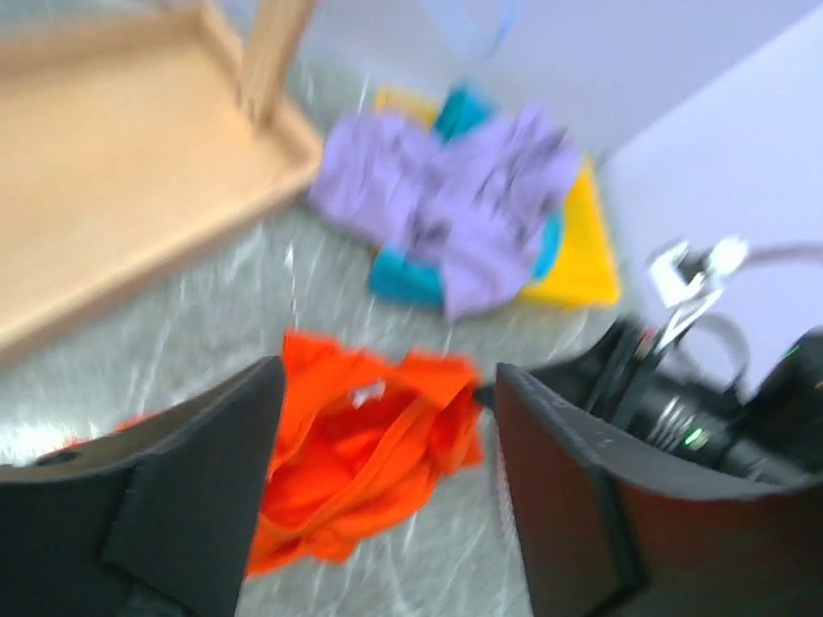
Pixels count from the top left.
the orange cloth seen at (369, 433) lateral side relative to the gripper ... left
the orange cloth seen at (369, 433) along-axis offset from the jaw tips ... 11.8 centimeters
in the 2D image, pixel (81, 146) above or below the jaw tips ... above
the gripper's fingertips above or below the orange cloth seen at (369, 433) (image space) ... above
